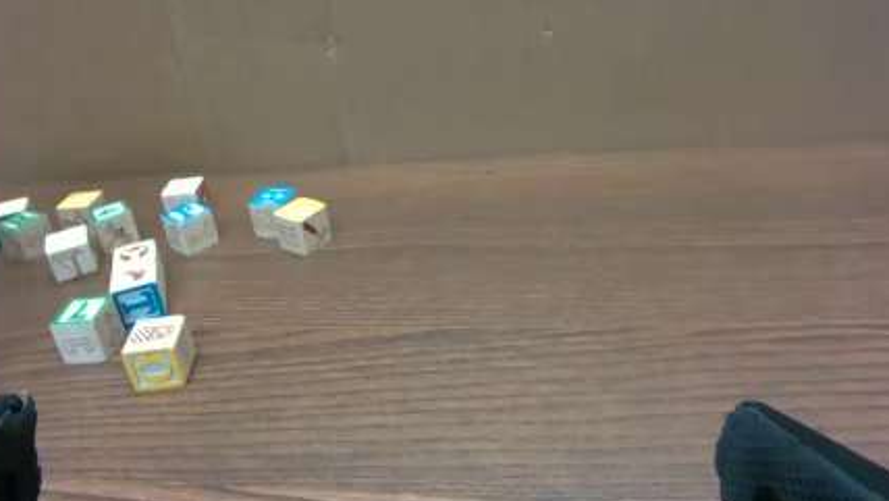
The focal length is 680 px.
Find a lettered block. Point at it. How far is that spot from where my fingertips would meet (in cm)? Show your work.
Where the fingertips would meet: pixel (395, 434), depth ≈ 9.5 cm
Lettered block: pixel (138, 285), depth ≈ 44.1 cm
Forward = object depth − fingertip depth = 44.1 − 9.5 = 34.6 cm
Right of the fingertips ≈ -16.9 cm
Down from the fingertips ≈ 3.0 cm
Total distance = √(forward² + right² + down²) = √(34.6² + (-16.9)² + 3.0²) = 38.6 cm
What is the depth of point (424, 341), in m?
0.400
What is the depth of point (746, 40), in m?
0.548
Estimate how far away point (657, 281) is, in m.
0.424
